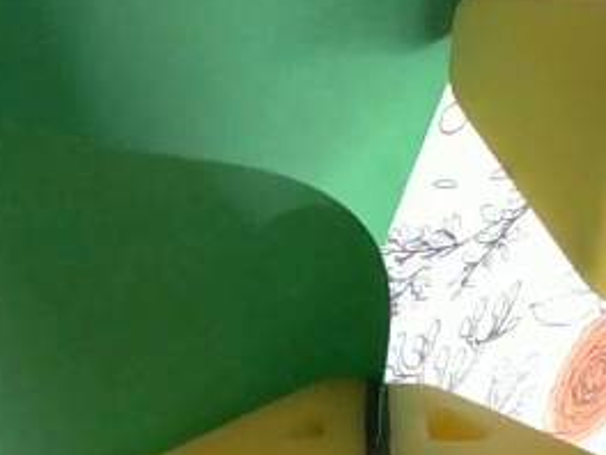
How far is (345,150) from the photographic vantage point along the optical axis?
0.403 ft

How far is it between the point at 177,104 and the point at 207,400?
35 mm

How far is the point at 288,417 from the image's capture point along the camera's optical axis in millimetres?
85

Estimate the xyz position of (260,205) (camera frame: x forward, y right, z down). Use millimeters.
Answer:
(77, -4, -2)

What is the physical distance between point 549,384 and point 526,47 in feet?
0.364

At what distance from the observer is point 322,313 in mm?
88

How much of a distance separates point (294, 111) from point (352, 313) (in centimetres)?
3.3

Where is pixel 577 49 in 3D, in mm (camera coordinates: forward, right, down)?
(92, 29, -19)

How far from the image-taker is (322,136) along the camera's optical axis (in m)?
0.119

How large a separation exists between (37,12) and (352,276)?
4.0 centimetres

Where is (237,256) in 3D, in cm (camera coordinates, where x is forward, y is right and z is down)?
(7.8, -0.5, 0.2)

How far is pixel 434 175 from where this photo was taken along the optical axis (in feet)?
0.456

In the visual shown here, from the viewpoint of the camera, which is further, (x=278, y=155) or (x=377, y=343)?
(x=278, y=155)

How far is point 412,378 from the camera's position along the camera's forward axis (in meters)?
0.158

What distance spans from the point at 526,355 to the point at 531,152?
0.282 feet

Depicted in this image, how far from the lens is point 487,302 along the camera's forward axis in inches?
6.47

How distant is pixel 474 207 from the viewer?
0.149 meters

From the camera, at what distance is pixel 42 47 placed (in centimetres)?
8.9

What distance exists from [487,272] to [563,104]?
0.067m
